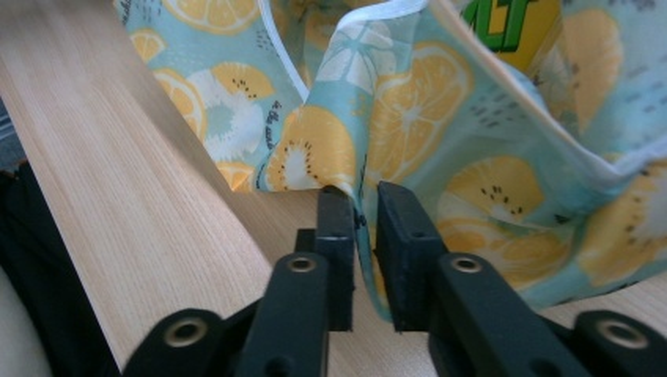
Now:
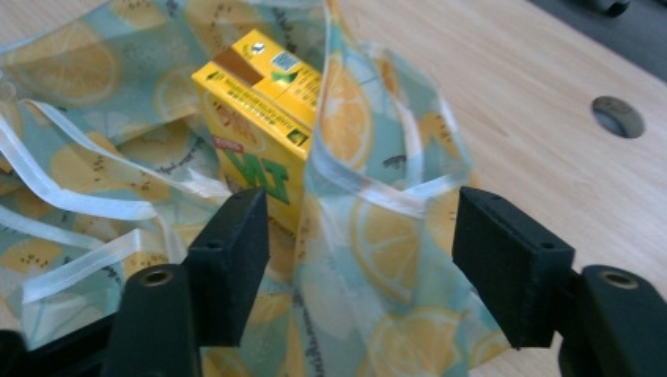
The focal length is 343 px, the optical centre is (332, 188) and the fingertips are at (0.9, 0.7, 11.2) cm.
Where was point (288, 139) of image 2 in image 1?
out of view
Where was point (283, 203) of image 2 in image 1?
[506, 52]
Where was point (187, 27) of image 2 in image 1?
out of view
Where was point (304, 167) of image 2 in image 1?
out of view
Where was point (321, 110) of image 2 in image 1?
out of view
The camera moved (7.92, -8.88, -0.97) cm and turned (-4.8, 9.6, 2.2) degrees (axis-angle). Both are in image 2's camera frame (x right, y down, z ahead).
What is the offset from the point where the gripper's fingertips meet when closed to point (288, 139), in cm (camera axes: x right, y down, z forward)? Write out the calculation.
Same point in image 1: out of view, so can't triangulate
Estimated depth ≈ 13.2 cm
Right of the camera = (x − centre x) × depth / focal length = (288 − 332) × 13.2 / 343 = -1.7 cm
Down from the camera = (y − centre y) × depth / focal length = (139 − 188) × 13.2 / 343 = -1.9 cm
From the fingertips = (right, down, depth) − fingertips = (-1.7, -1.9, 13.2) − (0.9, 0.7, 11.2) = (-2.6, -2.6, 2.0) cm
Is that point where the fingertips would close? no
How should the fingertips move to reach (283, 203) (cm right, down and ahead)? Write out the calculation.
Same point in image 1: (506, 52)
Lens distortion: small
With the camera's turn undone = (506, 52) rotated by (4.8, -9.6, -2.2) degrees = (438, 23)
Shift in y = 23 − 203 = -180 px
Pixels from centre = 23 − 188 = -165 px
Depth = (focal length × move down − pixels from centre × move ahead) / shift = (343 × (-8.88) − (-165) × (-0.97)) / (-180) = (-3045.84 − 160.05) / (-180) = -3205.89 / (-180) = 17.8 cm
Right of the camera = (x − centre x) × depth / focal length = (283 − 332) × 17.8 / 343 = -2.5 cm
Down from the camera = (y − centre y) × depth / focal length = (203 − 188) × 17.8 / 343 = 0.8 cm
From the fingertips = (right, down, depth) − fingertips = (-2.5, 0.8, 17.8) − (0.9, 0.7, 11.2) = (-3.4, 0.1, 6.6) cm
Is that point where the fingertips would close? no
